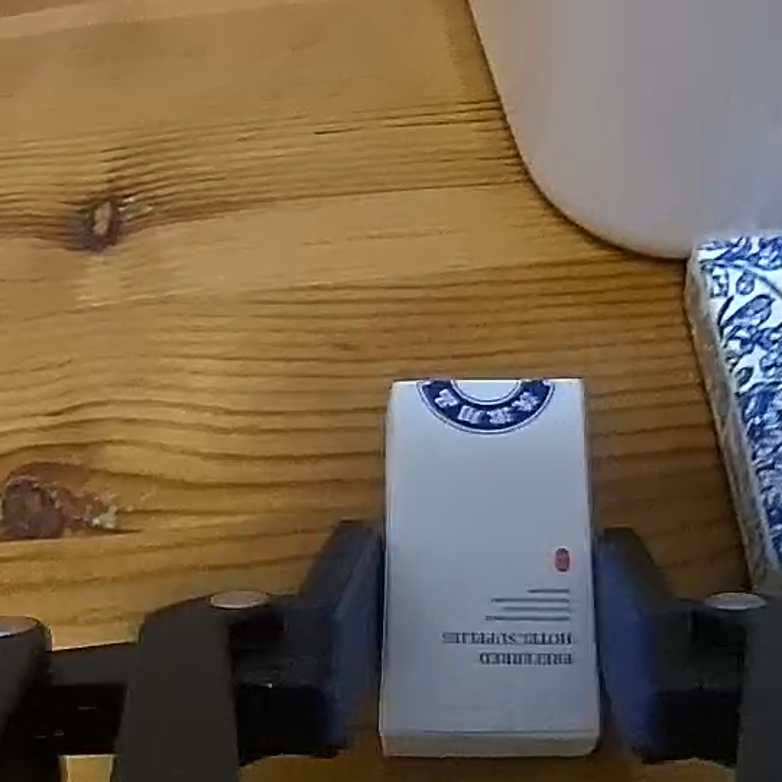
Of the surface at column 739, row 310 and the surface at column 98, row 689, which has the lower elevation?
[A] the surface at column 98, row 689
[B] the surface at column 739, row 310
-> [B] the surface at column 739, row 310
